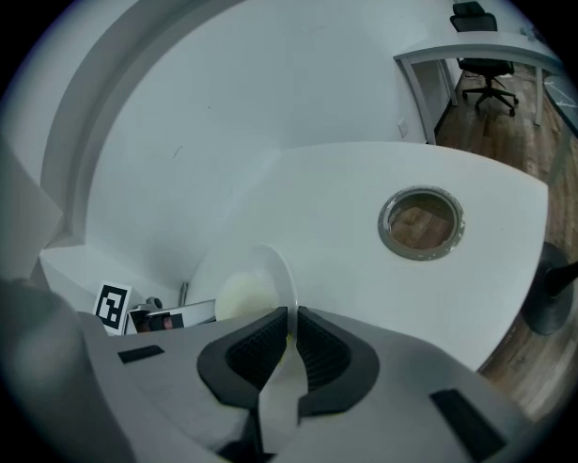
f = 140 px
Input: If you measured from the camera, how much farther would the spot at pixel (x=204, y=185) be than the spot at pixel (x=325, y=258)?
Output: 12.5 inches.
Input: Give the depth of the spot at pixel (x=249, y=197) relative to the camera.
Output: 17.4 inches.
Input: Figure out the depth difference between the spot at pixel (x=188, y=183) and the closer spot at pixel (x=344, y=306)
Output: 12.9 inches.
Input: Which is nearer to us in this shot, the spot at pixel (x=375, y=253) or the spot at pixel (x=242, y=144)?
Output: The spot at pixel (x=375, y=253).
